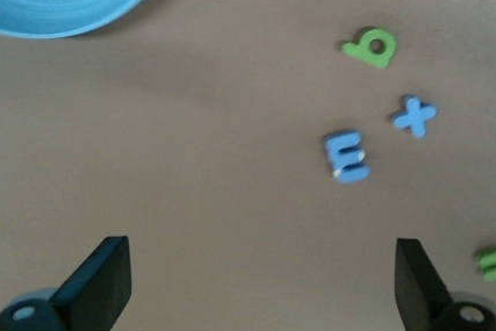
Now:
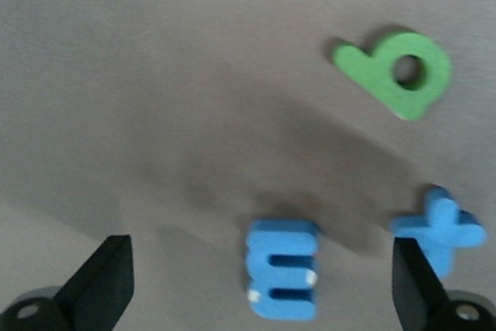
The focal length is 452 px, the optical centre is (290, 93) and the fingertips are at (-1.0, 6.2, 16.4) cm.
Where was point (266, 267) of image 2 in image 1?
[338, 157]
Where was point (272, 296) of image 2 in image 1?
[345, 171]
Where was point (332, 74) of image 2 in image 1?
[343, 57]
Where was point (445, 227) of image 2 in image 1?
[416, 112]
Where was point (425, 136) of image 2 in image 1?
[394, 72]
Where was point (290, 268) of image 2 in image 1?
[350, 153]
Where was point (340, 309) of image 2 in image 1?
[381, 167]
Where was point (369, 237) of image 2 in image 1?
[383, 128]
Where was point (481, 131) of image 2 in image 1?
[419, 63]
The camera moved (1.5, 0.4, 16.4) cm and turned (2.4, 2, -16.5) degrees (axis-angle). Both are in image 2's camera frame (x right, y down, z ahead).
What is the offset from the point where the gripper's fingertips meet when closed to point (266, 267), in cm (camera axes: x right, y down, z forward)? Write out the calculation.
In image 1: (338, 157)
Lens distortion: small
Corrected for the turn = (338, 157) rotated by (-2.4, -2, 16.5) degrees = (300, 185)
Shift in y = 185 − 267 = -82 px
Pixels from centre = 185 − 93 = 92 px
Depth = (focal length × move down − pixels from centre × move ahead) ÷ shift = (452 × 0.4 − 92 × 16.4) ÷ (-82) = (180.8 − 1508.8) ÷ (-82) = -1328 ÷ (-82) = 16.2 cm
Right of the camera = (x − centre x) × depth ÷ focal length = (266 − 290) × 16.2 ÷ 452 = -0.9 cm
Down from the camera = (y − centre y) × depth ÷ focal length = (267 − 93) × 16.2 ÷ 452 = 6.2 cm
Offset = (right, down, depth) − fingertips = (-0.9, 6.2, 16.2) − (-1.0, 6.2, 16.4) = (0.1, 0.0, -0.2) cm
Between the fingers? yes
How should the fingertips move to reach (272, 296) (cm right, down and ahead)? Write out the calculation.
In image 1: (345, 171)
Lens distortion: small
Corrected for the turn = (345, 171) rotated by (-2.4, -2, 16.5) degrees = (302, 200)
Shift in y = 200 − 296 = -96 px
Pixels from centre = 200 − 93 = 107 px
Depth = (focal length × move down − pixels from centre × move ahead) ÷ shift = (452 × 0.4 − 107 × 16.4) ÷ (-96) = (180.8 − 1754.8) ÷ (-96) = -1574 ÷ (-96) = 16.4 cm
Right of the camera = (x − centre x) × depth ÷ focal length = (272 − 290) × 16.4 ÷ 452 = -0.7 cm
Down from the camera = (y − centre y) × depth ÷ focal length = (296 − 93) × 16.4 ÷ 452 = 7.4 cm
Offset = (right, down, depth) − fingertips = (-0.7, 7.4, 16.4) − (-1.0, 6.2, 16.4) = (0.3, 1.2, 0.0) cm
Between the fingers? maybe
